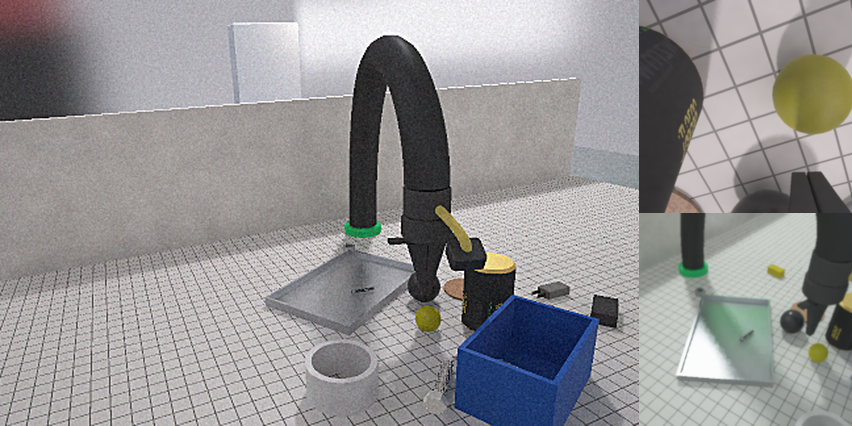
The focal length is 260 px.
Seen from the camera, the ball at (813, 94) lies at a depth of 11 cm.
Lining the jaws up with the ball at (813, 94) requires a translation of 0 cm to the right and 4 cm up.
